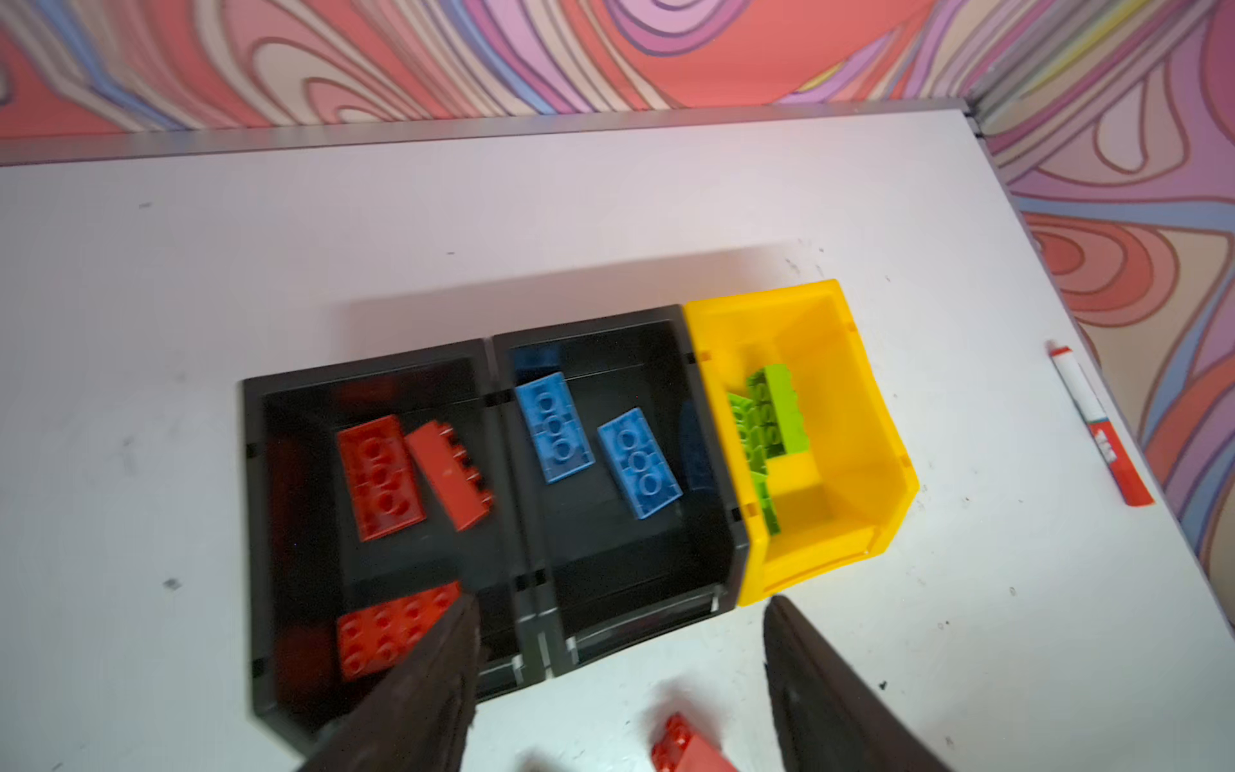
Measured point to point, the stud-up lime brick seen at (782, 430) and the yellow bin seen at (842, 489) are 7 cm apart.
Measured end to end, the yellow bin is approximately 18 cm.
The stud-up lime brick seen at (782, 430) has a depth from the camera of 31 cm.
Seen from the camera, the yellow bin lies at a depth of 32 cm.
From the image, the width of the blue brick seen at (637, 459) is estimated at 3 cm.
The distance from the camera to the blue brick seen at (637, 459) is 30 cm.
